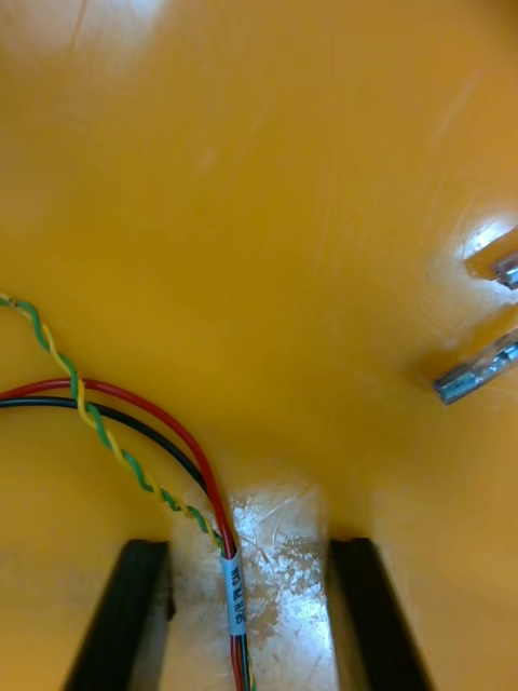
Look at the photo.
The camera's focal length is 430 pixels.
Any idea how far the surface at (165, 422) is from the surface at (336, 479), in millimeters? 39 mm
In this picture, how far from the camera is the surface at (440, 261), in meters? 0.078 m
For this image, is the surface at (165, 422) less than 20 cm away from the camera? yes
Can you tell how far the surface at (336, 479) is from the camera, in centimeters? 9.3 cm
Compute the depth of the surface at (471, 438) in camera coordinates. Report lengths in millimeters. 90 mm
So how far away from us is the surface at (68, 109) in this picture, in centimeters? 7.1 cm
